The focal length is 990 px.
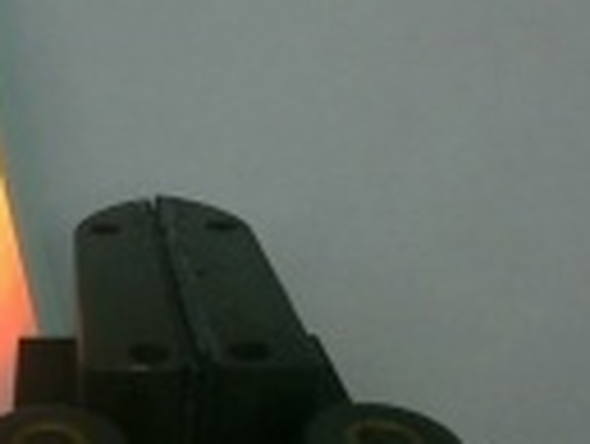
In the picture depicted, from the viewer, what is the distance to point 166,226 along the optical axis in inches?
3.81

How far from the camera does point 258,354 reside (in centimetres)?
7.9

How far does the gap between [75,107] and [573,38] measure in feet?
0.217

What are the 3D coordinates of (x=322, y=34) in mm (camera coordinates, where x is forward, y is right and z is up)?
(135, 3, 25)

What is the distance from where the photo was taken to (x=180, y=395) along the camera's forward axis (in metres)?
0.076

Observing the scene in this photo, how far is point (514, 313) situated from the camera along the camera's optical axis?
0.406 feet

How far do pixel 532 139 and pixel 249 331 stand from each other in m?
0.065

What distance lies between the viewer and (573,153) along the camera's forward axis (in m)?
0.134

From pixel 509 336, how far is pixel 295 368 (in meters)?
0.052

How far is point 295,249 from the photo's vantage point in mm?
122

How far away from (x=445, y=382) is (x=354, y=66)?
42 millimetres

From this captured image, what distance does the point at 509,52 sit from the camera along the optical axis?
5.45 inches

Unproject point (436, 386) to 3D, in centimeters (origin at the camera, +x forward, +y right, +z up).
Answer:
(11.8, 1.5, -1.9)

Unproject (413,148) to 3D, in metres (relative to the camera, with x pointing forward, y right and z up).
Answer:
(0.130, 0.014, 0.009)

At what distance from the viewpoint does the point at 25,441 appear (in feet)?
0.227

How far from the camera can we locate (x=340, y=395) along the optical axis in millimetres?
81

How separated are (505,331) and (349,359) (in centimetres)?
1.9
